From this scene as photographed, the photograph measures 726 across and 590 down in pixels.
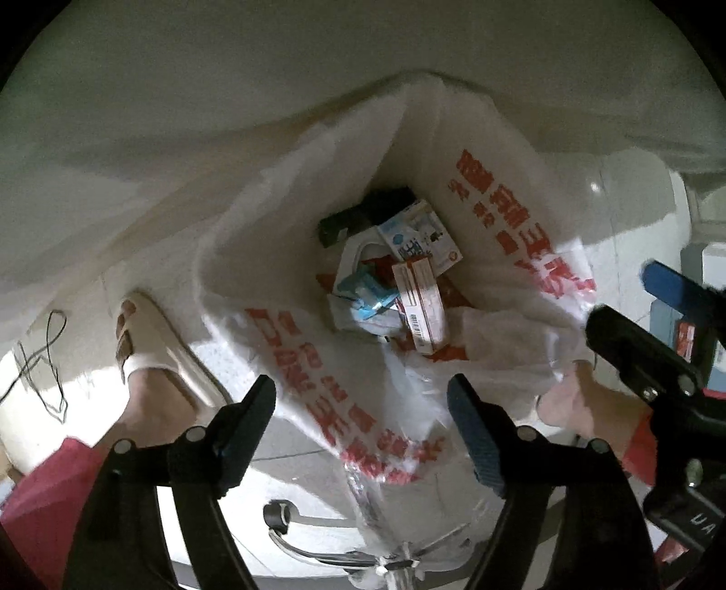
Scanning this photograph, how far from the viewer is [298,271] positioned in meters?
0.298

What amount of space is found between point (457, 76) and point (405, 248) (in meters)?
0.195

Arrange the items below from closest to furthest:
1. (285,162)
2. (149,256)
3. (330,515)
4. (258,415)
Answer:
(258,415) → (285,162) → (149,256) → (330,515)

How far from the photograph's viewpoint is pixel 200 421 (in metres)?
0.349

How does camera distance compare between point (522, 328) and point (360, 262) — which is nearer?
point (522, 328)

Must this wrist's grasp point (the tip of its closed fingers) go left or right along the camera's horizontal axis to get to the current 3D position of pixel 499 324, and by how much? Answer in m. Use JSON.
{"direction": "right", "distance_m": 0.116}

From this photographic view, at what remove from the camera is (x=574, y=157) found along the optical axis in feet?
1.190

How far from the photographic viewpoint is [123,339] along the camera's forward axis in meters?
0.290

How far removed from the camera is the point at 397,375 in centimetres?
26.7

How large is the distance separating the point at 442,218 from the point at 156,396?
0.415 meters

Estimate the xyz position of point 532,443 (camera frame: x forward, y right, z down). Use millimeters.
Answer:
(66, 53, 42)

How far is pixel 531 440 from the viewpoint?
0.219 ft

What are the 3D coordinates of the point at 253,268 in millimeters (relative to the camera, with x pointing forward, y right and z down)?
(199, -81, -28)

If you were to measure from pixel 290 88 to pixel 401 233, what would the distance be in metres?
0.218

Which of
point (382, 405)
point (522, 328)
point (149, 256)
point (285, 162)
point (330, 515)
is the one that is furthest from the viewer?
point (330, 515)

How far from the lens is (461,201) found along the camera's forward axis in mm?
244

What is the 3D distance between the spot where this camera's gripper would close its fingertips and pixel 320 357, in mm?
111

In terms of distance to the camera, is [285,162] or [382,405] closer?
[285,162]

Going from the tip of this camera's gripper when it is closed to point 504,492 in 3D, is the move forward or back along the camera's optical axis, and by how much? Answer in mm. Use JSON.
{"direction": "back", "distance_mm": 75}

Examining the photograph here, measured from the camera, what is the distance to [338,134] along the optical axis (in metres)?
0.146

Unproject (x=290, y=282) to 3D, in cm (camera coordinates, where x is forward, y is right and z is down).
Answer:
(27.2, -7.0, -2.3)

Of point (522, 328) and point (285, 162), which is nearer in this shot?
point (285, 162)

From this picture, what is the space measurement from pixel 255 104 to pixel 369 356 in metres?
0.253

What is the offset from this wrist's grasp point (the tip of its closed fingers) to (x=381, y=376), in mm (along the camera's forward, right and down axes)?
(138, 21, 35)

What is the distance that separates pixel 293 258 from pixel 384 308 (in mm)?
116

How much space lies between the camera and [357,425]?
0.199 metres

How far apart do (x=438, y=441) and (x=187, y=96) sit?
0.821ft
